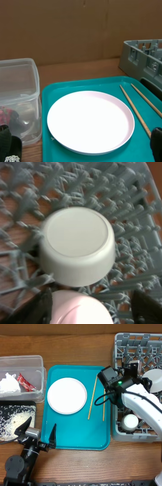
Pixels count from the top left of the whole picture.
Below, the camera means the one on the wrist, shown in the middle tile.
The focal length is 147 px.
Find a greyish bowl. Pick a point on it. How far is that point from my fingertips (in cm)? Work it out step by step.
Where the fingertips would meet: pixel (91, 296), depth ≈ 9.5 cm
Greyish bowl: pixel (77, 245), depth ≈ 17.5 cm
Ahead = object depth - fingertip depth = 17.5 - 9.5 = 8.0 cm
Right of the fingertips ≈ -1.7 cm
Down from the fingertips ≈ -3.1 cm
Distance = √(ahead² + right² + down²) = √(8.0² + (-1.7)² + (-3.1)²) = 8.7 cm
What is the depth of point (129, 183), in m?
0.424
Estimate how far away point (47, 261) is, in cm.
17.1
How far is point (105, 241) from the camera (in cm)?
18.2
